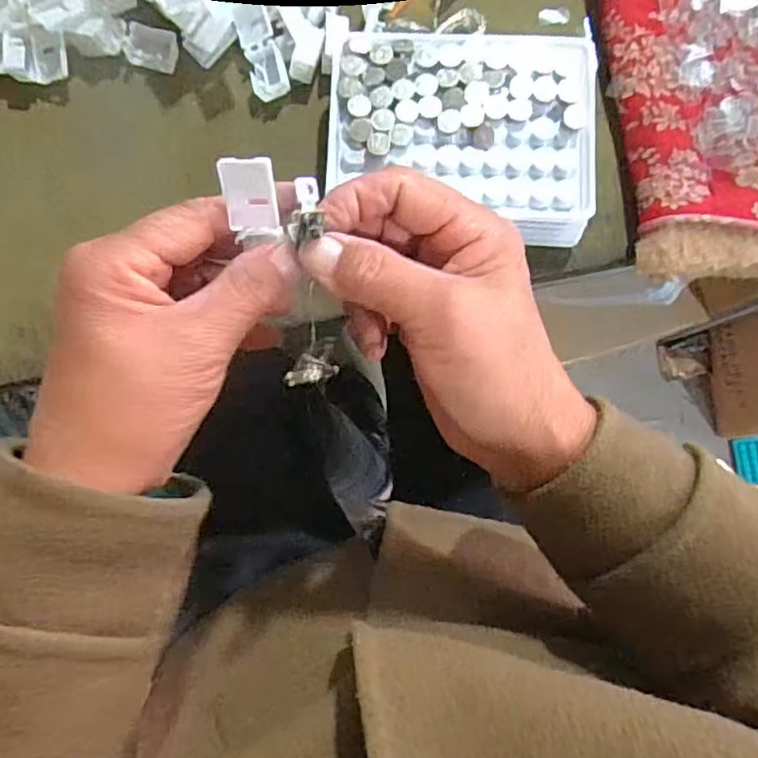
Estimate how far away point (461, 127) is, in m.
0.30
